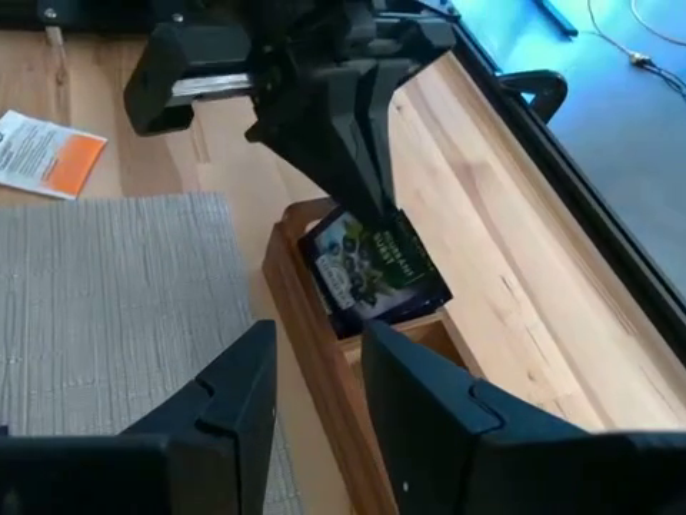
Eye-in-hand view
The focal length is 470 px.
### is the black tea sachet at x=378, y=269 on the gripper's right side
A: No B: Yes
B

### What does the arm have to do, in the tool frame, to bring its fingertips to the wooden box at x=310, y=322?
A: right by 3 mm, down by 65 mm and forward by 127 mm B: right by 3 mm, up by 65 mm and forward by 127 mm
A

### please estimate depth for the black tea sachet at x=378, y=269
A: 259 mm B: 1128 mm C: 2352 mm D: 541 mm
A

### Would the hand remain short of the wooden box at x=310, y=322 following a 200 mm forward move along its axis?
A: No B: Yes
A

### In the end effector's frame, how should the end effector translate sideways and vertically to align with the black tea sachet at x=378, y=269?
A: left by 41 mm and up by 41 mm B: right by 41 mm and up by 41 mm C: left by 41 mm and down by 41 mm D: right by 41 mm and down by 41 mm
D

